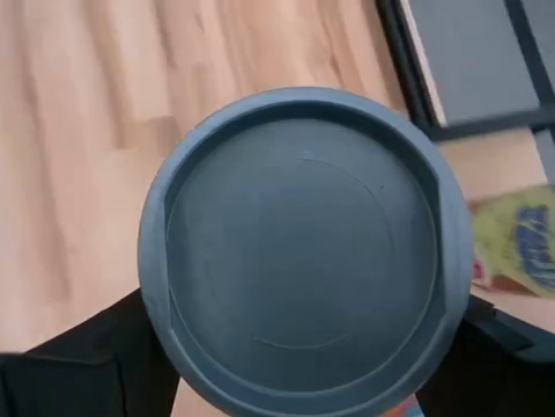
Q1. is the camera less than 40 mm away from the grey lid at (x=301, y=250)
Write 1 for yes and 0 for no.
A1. 0

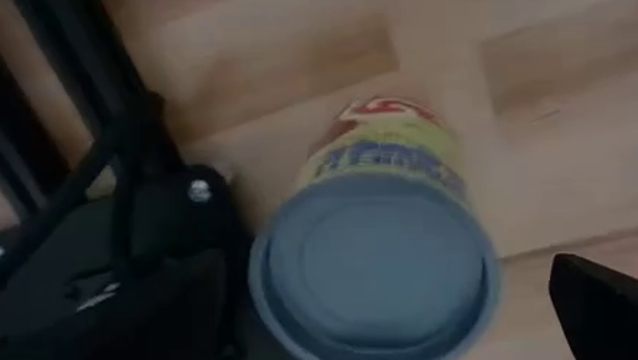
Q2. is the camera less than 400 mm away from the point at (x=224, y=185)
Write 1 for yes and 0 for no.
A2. 1

